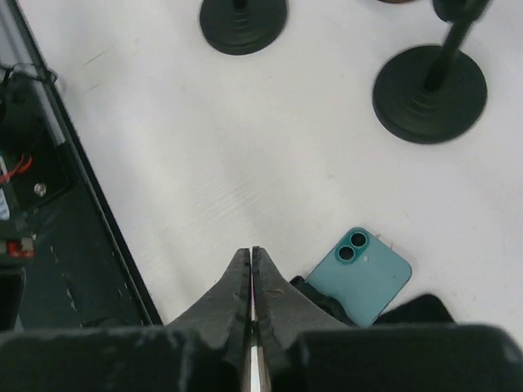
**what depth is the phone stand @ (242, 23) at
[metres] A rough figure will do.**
Maybe 0.44 m.

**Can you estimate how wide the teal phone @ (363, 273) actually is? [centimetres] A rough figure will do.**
Something like 7 cm.

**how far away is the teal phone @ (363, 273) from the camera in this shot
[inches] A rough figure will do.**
Its depth is about 14 in.

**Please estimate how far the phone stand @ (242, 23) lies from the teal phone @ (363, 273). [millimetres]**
~322 mm

